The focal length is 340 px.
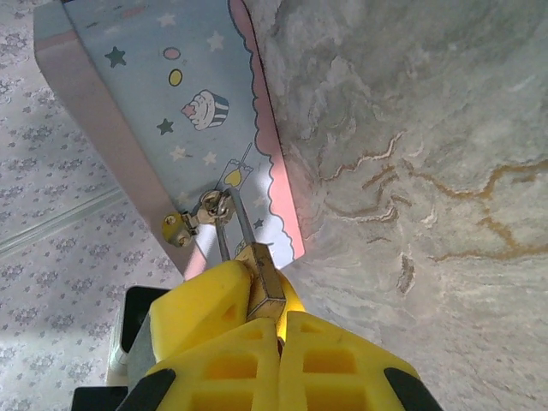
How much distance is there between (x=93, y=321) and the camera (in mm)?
730

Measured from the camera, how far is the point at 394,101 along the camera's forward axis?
8.2 centimetres

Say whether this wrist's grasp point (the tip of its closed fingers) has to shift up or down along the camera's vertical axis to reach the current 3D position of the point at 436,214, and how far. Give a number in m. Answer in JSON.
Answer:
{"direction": "up", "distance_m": 0.033}

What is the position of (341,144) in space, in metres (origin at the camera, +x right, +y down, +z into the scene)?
(0.023, -0.021, 0.115)

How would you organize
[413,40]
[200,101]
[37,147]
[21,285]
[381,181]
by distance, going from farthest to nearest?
[21,285] > [37,147] > [200,101] > [381,181] > [413,40]

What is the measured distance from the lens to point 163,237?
6.22 inches

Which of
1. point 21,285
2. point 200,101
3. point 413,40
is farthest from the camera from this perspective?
point 21,285

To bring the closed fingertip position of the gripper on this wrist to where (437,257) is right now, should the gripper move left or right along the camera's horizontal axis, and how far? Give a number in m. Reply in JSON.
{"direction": "right", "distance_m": 0.046}

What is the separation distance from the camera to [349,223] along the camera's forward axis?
0.141m

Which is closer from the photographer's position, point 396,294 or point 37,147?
point 396,294

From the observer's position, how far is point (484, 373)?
0.351 feet

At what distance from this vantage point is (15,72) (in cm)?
48.9

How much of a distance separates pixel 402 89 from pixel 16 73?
1.993 feet

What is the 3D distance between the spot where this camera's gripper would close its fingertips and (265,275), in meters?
0.025

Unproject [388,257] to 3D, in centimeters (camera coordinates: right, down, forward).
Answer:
(4.2, 2.0, 12.6)

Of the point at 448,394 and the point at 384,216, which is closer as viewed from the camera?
the point at 384,216

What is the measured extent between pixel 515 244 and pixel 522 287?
0.039 ft

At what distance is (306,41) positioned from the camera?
10.3cm

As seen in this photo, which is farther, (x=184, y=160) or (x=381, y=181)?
(x=184, y=160)

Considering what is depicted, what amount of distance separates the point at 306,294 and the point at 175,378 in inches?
10.01

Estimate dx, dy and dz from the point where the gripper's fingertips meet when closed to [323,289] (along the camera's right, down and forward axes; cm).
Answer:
(3.4, 2.6, 15.0)

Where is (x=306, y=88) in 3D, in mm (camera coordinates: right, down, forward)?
(11, -41, 117)

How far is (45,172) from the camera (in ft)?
2.248

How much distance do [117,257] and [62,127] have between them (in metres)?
0.321

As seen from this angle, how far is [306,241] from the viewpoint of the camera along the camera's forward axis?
21.3 cm

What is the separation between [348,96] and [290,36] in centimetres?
3.0

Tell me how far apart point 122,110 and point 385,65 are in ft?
0.298
